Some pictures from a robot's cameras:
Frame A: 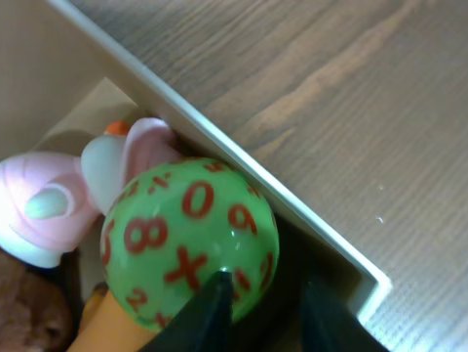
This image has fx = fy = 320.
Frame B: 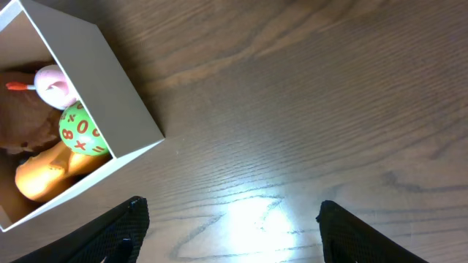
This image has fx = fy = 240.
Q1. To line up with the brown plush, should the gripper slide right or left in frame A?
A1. left

